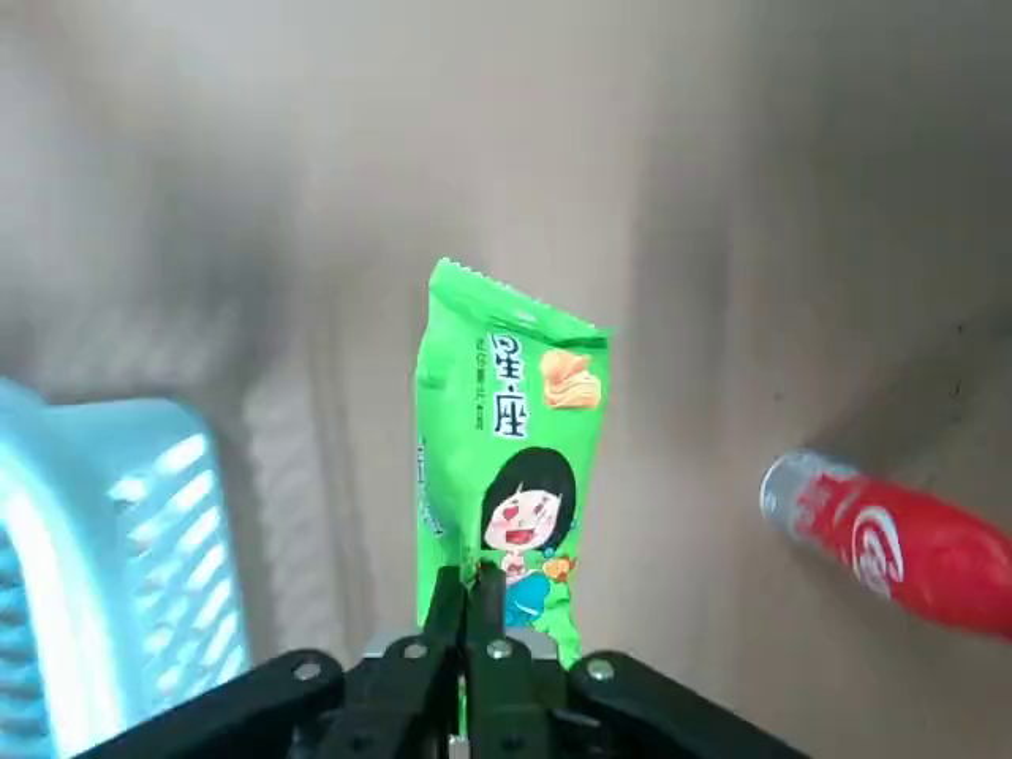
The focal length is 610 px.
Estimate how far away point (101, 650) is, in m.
0.159
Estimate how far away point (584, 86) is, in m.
0.328
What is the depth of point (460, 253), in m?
0.332
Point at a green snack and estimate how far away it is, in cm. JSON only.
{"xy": [506, 457], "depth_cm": 14.6}
